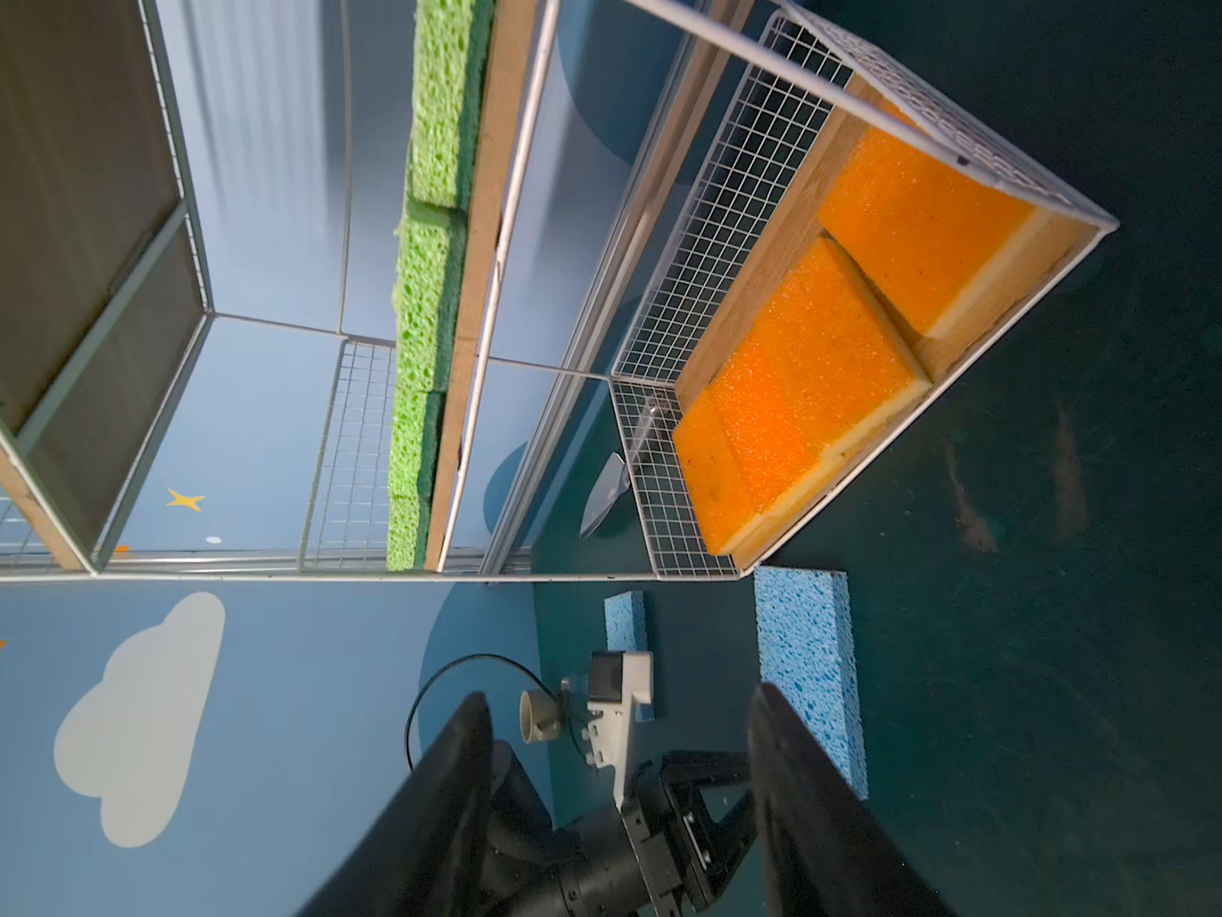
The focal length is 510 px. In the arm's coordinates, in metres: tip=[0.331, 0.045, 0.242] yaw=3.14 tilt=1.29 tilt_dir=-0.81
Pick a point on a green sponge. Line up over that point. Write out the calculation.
Green sponge: at (450, 52)
Spot straight below the gripper: (1207, 645)
Gap right in the image ≈ -0.024 m
Gap up in the image ≈ 0.159 m
Image right, in the arm's axes = (cos(yaw), sin(yaw)) = (cos(3.14), sin(3.14)) = (-1.000, 0.002)
Image up, in the arm's axes = (-sin(yaw), cos(yaw)) = (-0.002, -1.000)
Move = gap right × image right + gap up × image up = -0.024 × (-1.000, 0.002) + 0.159 × (-0.002, -1.000) = (0.024, -0.159) m
Target = tip + move = (0.331, 0.045) + (0.024, -0.159) = (0.355, -0.114) m
Length of the move = √(0.024² + (-0.159)²) = 0.161 m
Lined up before moving (within 0.02 m)? 0.161 ≥ 0.02, so no
